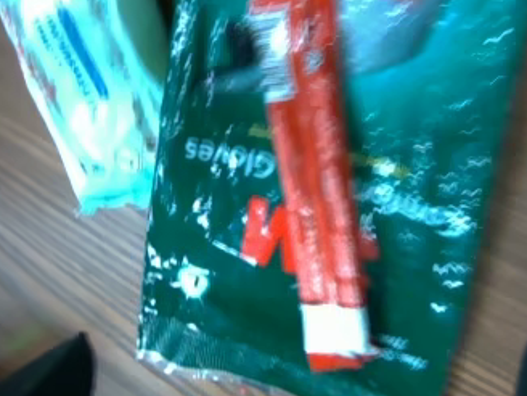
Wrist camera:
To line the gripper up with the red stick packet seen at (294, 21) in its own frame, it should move 0.2in to the left and 1.7in up.
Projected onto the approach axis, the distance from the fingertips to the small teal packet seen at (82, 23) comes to 5.8in.
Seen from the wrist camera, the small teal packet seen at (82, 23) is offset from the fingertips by 3.6in to the left.
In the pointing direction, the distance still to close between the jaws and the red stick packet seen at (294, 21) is 4.7in.
